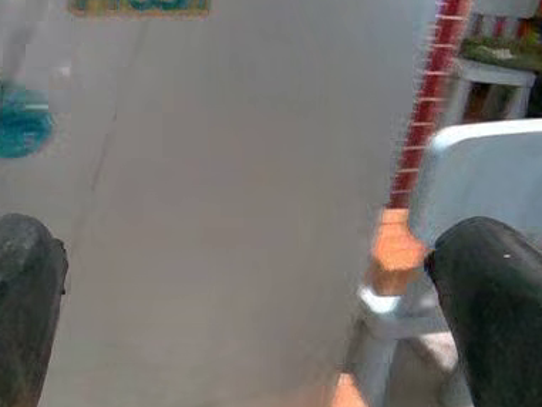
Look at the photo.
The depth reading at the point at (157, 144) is 50 cm.
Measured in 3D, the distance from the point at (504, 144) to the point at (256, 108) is 41 cm.
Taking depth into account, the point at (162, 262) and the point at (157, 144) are 13 cm apart.
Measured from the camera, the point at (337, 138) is 59 cm away.
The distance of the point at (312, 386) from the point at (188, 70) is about 51 cm.
